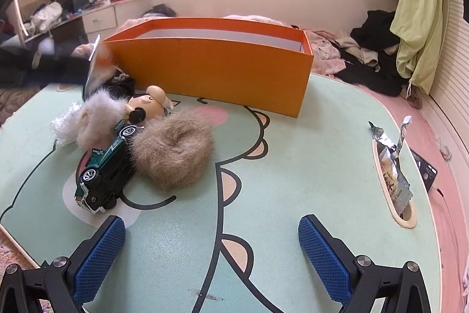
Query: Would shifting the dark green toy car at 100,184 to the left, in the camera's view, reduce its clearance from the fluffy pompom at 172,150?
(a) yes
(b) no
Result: (b) no
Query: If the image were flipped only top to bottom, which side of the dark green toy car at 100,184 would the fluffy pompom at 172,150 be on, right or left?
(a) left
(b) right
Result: (b) right
